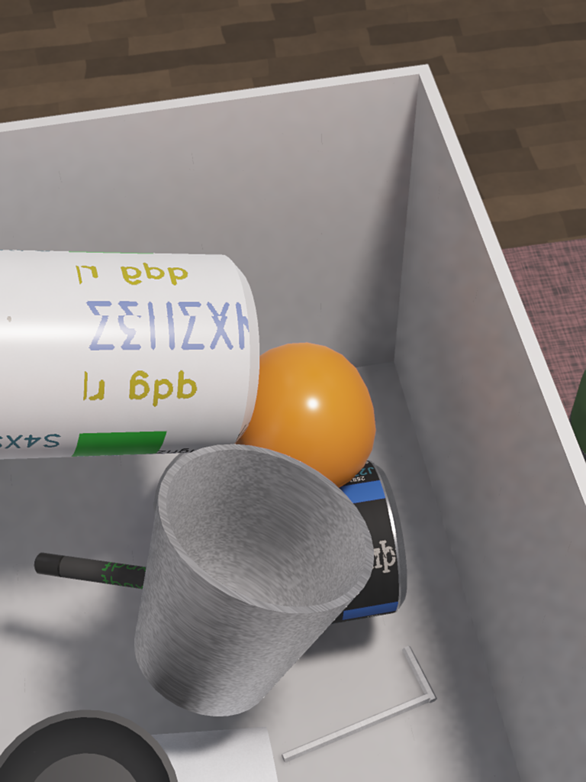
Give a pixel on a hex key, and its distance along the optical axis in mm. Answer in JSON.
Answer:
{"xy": [373, 718], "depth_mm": 598}

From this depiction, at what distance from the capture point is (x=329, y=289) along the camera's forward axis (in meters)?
0.666

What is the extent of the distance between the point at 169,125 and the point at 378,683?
0.958 ft

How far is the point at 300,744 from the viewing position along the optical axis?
595 mm

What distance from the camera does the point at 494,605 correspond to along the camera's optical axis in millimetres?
578

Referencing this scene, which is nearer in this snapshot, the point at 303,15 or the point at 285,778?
the point at 285,778

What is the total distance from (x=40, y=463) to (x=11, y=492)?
0.92 inches

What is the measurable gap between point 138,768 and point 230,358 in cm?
17.2

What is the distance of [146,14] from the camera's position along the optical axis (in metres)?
2.207

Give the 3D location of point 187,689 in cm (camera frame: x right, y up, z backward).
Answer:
(-4.1, -11.5, -46.6)

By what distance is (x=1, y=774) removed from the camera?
0.485m

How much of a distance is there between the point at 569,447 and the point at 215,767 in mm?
206

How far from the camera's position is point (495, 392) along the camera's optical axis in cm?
51.5

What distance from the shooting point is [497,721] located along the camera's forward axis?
0.600 metres

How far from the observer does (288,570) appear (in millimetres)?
502

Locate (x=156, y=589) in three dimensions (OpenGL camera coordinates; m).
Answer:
(-0.050, -0.074, -0.450)

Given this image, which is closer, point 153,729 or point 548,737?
point 548,737
